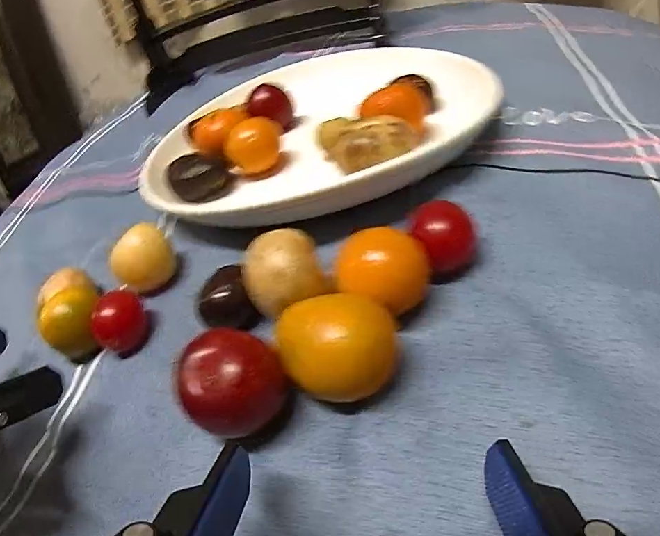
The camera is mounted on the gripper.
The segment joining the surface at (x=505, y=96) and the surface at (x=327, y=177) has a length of 161 millimeters.
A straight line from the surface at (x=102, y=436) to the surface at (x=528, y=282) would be 200 millimeters long.
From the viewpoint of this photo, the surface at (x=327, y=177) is 257 millimeters away.
